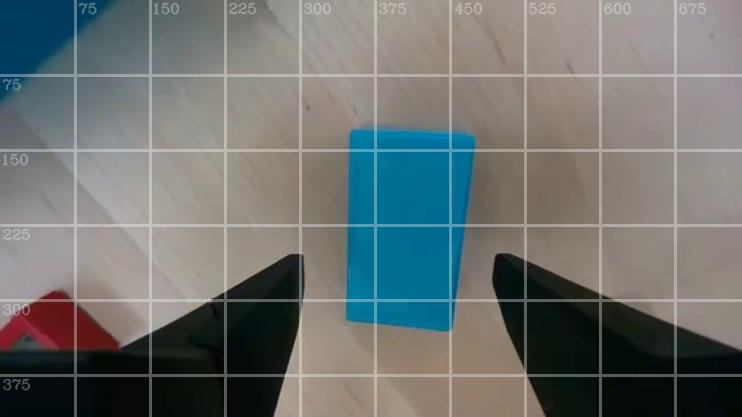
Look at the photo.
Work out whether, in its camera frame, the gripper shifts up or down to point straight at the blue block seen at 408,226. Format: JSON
{"result": "up"}

